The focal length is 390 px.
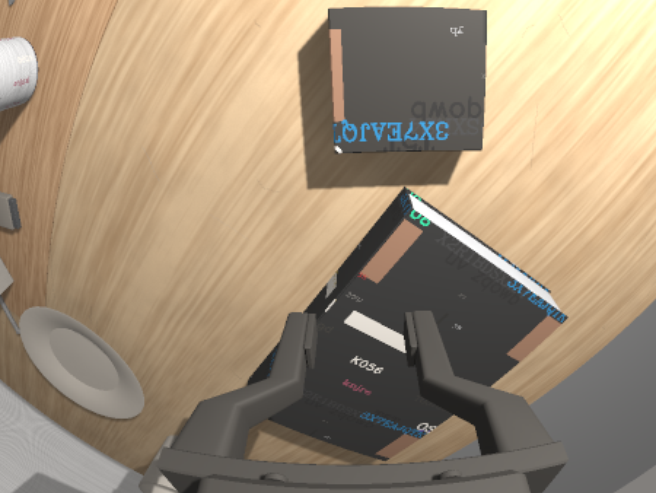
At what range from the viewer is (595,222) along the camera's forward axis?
244 millimetres

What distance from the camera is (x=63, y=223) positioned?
0.908ft

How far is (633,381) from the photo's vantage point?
1629mm

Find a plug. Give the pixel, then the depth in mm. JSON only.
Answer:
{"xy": [3, 209], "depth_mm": 264}

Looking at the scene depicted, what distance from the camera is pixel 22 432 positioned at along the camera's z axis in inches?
19.53

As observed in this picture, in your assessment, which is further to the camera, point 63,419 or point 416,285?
point 63,419

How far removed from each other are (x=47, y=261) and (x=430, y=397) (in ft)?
1.16

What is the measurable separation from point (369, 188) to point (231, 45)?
12.6 cm

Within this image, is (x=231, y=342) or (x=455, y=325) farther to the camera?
(x=231, y=342)

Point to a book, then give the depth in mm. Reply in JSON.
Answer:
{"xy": [368, 328], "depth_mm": 257}

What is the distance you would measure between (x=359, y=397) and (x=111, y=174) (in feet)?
0.84

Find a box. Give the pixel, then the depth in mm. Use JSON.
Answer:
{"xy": [407, 79], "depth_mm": 181}

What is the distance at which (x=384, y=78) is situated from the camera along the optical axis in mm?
182

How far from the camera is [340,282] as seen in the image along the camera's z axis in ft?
0.84

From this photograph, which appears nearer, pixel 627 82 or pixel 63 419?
pixel 627 82

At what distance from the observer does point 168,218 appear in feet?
0.87

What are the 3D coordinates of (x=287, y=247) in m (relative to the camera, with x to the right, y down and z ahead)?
(-0.028, 0.001, 0.270)

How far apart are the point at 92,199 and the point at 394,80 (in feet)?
0.78

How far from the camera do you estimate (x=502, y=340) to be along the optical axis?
258 millimetres

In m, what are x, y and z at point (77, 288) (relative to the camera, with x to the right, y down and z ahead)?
(-0.235, 0.043, 0.310)

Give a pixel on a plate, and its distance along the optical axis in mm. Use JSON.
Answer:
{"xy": [80, 363], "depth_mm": 359}
